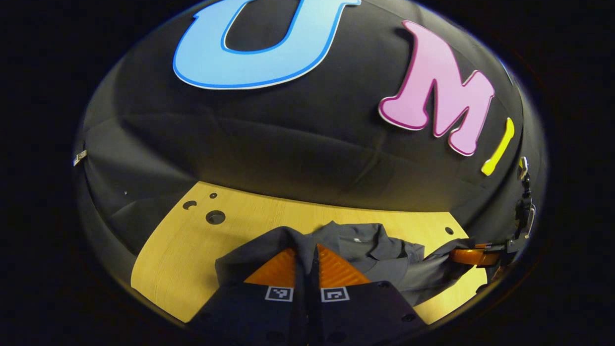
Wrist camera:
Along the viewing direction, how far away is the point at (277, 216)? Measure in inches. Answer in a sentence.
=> The camera is separated from the point at (277, 216) by 15.8 inches.
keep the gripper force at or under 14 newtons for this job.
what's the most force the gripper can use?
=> the gripper can use up to 14 newtons.
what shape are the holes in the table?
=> round
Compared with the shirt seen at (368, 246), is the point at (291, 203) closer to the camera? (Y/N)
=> N
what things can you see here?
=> a dark garment, a wooden table, big colourful letters, a black curtain, orange gripper fingers
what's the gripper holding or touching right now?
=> some dark grey fabric
